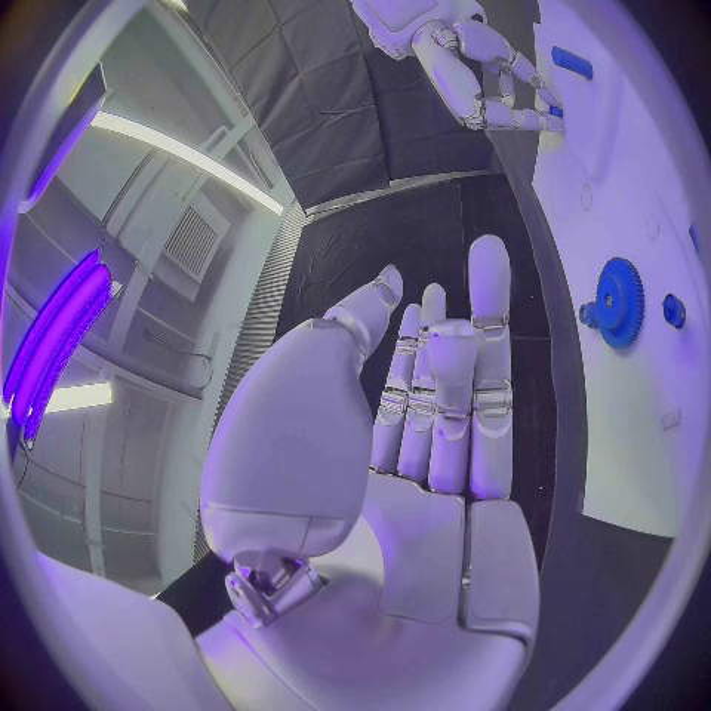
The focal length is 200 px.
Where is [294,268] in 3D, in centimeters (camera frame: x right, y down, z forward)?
(-42.5, -46.4, 122.8)

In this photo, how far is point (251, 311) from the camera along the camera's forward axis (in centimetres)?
143.9

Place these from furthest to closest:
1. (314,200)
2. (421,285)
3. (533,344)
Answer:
(314,200) → (421,285) → (533,344)

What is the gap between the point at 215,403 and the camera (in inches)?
58.34

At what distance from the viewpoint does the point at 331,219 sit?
3.859 ft

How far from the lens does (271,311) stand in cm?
130.3

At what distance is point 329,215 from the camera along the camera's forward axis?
119.9cm

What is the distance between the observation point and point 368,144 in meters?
0.833

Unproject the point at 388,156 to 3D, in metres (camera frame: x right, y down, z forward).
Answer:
(0.166, -0.898, 0.901)

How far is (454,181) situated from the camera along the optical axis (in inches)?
33.96

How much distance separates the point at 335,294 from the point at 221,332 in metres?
1.292

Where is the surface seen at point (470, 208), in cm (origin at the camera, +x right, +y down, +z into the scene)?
(54.2, -58.3, 79.0)

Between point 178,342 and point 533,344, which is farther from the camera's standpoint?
point 178,342

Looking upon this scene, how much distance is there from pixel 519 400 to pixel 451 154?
1.050m

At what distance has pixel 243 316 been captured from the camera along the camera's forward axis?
1479mm

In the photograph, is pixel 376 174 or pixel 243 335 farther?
pixel 243 335

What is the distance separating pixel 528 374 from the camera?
564mm

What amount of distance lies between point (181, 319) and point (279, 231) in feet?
3.991

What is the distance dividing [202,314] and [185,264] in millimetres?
471

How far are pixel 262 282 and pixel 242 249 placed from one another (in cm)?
65.3

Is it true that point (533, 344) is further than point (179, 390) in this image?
No

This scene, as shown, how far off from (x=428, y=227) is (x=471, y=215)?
219 millimetres

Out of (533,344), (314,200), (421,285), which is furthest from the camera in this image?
(314,200)
